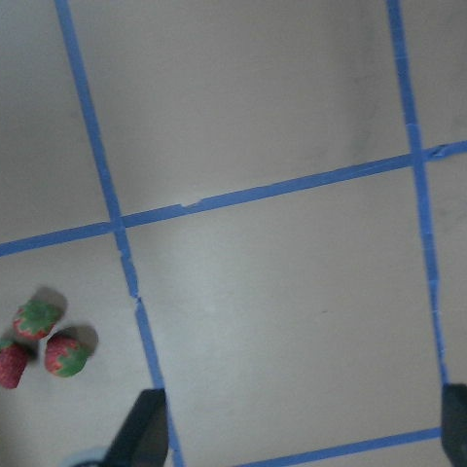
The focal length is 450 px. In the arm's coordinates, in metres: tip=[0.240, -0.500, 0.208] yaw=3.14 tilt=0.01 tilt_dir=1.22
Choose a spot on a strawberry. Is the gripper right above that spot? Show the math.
Strawberry: at (5, 357)
Going straight down, the gripper lands at: (285, 275)
Offset right in the picture ~ -0.226 m
Offset up in the picture ~ -0.058 m
Picture right, in the arm's axes = (cos(yaw), sin(yaw)) = (cos(3.14), sin(3.14)) = (-1.000, 0.002)
Picture up, in the arm's axes = (-sin(yaw), cos(yaw)) = (-0.002, -1.000)
Move = offset right * picture right + offset up * picture up = -0.226 * (-1.000, 0.002) + (-0.058) * (-0.002, -1.000) = (0.226, 0.058) m
Goal = tip + move = (0.240, -0.500) + (0.226, 0.058) = (0.466, -0.442) m
Length of the move = sqrt(0.226**2 + 0.058**2) = 0.233 m
Lined up (within 0.02 m)? 0.233 >= 0.02, so no
